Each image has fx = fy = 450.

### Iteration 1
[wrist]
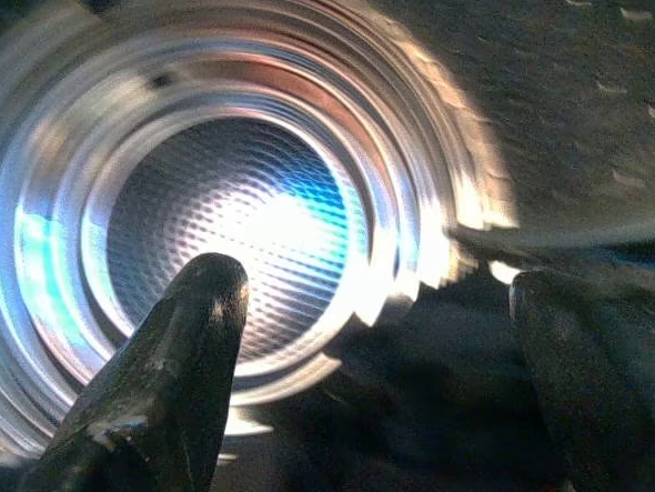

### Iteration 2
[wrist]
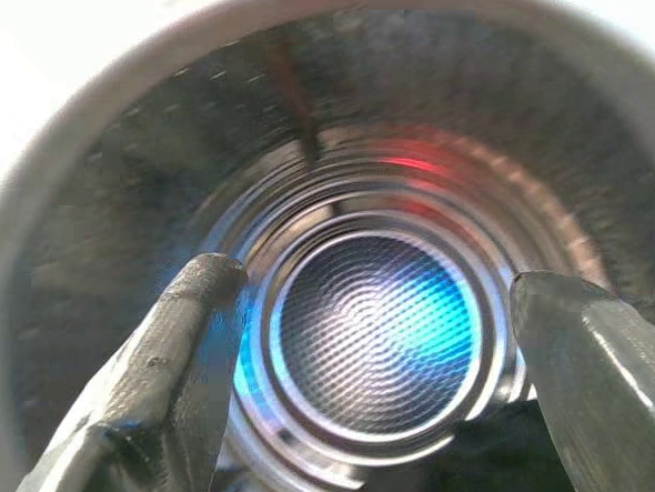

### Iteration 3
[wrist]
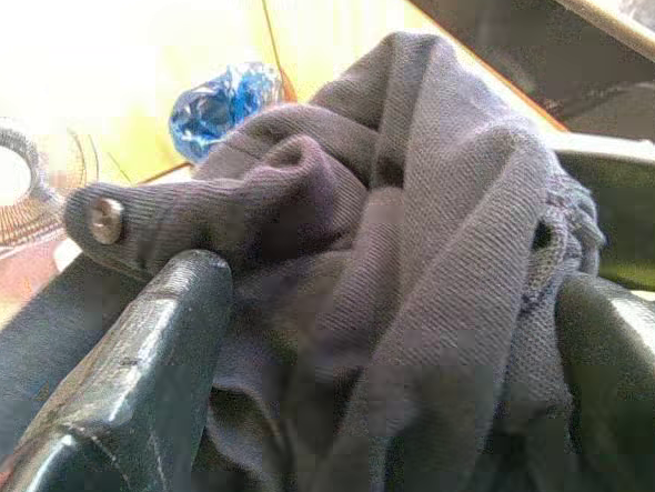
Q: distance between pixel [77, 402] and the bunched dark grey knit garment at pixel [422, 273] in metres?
0.056
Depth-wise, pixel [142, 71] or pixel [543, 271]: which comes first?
pixel [543, 271]
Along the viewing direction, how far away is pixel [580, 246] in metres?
0.090
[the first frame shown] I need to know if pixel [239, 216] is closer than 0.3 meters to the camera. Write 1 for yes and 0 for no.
0
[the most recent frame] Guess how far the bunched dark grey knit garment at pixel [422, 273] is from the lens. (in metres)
0.082
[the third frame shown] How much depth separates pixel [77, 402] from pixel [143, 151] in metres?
1.029
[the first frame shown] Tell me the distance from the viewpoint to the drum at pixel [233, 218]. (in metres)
0.518
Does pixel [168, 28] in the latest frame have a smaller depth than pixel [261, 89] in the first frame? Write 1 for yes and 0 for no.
0
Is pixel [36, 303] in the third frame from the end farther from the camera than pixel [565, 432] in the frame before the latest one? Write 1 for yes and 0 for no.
1
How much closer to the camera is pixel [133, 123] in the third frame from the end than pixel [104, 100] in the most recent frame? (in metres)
0.421
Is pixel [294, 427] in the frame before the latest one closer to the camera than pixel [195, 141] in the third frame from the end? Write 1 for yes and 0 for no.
0
